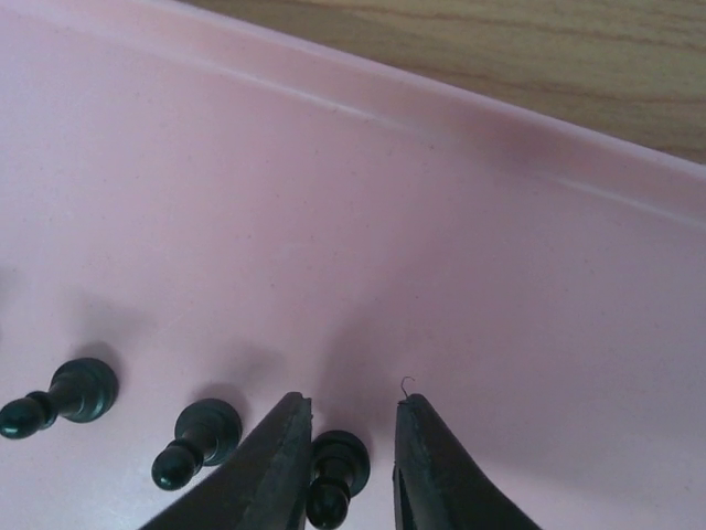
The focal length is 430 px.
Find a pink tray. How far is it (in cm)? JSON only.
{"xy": [263, 210], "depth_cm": 10.3}
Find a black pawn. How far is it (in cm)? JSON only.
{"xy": [210, 427], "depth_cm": 9.7}
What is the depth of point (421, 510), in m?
0.07
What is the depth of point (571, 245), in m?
0.10
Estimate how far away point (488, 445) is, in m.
0.10
